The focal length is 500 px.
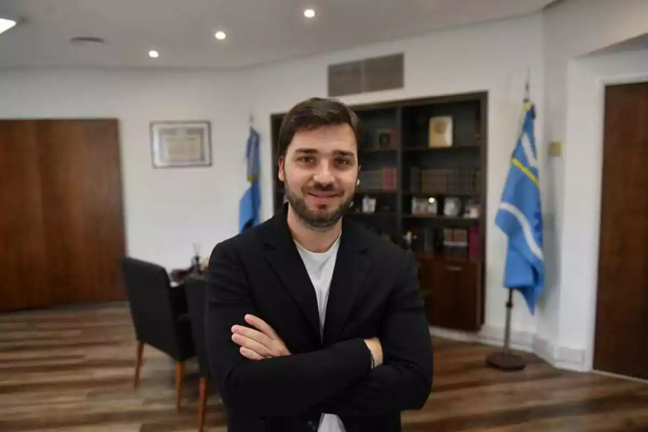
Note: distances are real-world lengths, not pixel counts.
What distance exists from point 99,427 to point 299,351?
93.0 inches

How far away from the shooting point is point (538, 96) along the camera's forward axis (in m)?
3.96

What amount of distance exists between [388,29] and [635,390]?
10.9ft

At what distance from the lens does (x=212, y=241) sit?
613 centimetres

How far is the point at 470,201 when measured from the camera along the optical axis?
4.52 meters

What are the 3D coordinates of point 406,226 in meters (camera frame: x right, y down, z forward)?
(0.80, 0.10, 4.88)

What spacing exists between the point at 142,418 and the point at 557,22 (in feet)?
13.1

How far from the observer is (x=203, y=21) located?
3.99m

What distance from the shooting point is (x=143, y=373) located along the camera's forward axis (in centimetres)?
381

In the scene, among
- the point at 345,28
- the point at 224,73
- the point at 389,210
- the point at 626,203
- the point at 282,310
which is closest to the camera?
the point at 282,310

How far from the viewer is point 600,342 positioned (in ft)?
12.2

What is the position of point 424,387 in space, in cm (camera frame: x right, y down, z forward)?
(26, 45, 130)

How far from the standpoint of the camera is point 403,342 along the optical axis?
130 centimetres

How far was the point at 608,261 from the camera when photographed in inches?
143

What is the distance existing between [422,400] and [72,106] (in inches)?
220

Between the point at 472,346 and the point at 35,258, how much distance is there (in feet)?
15.7

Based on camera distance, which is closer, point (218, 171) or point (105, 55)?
point (105, 55)

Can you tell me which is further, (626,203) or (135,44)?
(135,44)

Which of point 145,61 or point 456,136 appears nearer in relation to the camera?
point 456,136

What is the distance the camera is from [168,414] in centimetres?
314

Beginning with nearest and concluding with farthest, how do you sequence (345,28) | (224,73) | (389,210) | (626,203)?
1. (626,203)
2. (345,28)
3. (389,210)
4. (224,73)

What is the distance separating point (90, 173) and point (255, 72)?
2.20 metres

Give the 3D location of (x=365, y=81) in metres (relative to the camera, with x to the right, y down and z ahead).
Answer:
(0.41, -1.31, 4.87)
